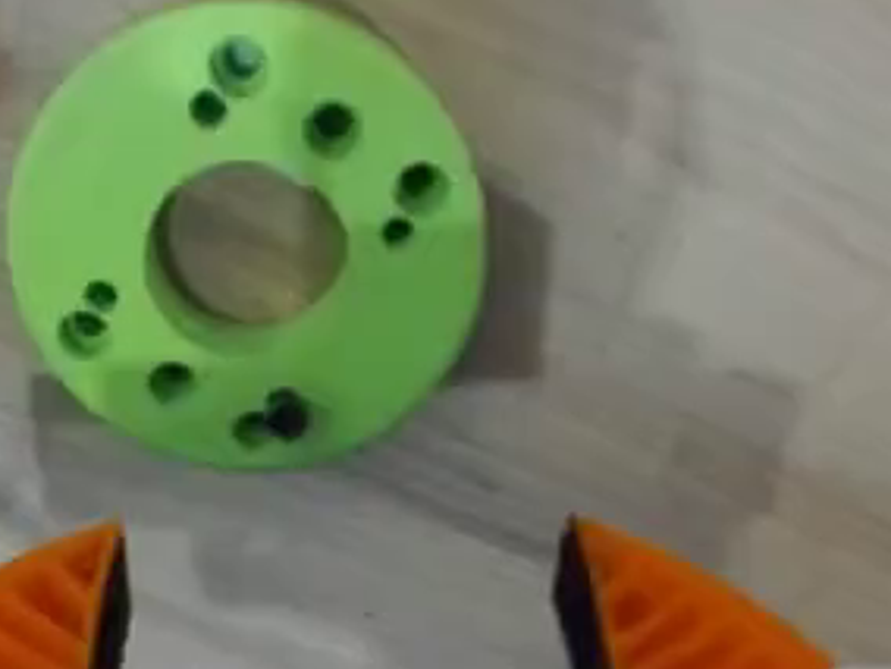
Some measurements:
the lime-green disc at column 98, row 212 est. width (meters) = 0.09
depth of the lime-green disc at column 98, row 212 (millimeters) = 205
